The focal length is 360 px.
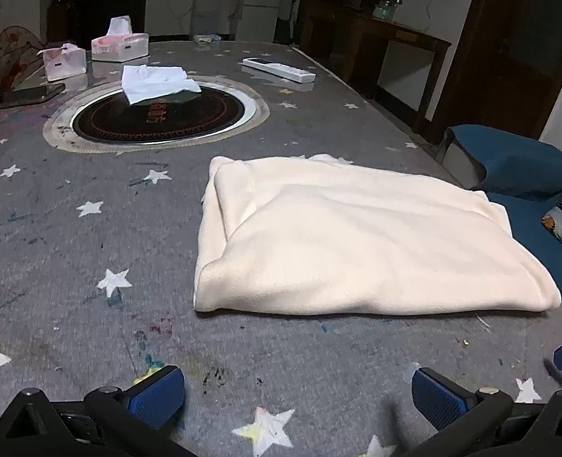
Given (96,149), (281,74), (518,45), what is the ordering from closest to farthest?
(96,149) → (281,74) → (518,45)

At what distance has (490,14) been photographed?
173.5 cm

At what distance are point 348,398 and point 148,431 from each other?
4.93 inches

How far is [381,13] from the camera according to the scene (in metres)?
2.370

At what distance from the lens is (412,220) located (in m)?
0.269

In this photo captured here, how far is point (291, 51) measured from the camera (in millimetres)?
888

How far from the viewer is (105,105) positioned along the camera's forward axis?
0.462 metres

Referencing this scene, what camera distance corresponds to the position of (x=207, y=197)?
0.884ft

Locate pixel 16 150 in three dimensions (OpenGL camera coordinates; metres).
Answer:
(-0.321, 0.109, -0.340)

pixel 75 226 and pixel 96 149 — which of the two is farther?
pixel 96 149

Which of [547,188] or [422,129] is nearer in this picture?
[547,188]

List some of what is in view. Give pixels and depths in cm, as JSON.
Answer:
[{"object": "cream garment", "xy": [359, 239], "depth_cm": 22.8}, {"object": "white remote", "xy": [280, 70], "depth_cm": 63.3}, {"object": "grey star-print table", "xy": [34, 258], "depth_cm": 21.2}, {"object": "round black hotplate", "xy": [160, 117], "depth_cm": 43.5}, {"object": "phone", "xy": [27, 96], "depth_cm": 48.0}, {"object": "white cloth", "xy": [156, 83], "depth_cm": 53.3}]

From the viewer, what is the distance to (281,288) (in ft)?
0.635

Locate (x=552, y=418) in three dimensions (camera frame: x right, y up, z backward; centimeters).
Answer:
(6.9, -4.5, -6.0)

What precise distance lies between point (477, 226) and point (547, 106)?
1841mm

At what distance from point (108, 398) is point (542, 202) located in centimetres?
155.5

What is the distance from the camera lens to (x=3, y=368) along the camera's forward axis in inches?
5.68

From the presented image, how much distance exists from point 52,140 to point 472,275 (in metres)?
0.457
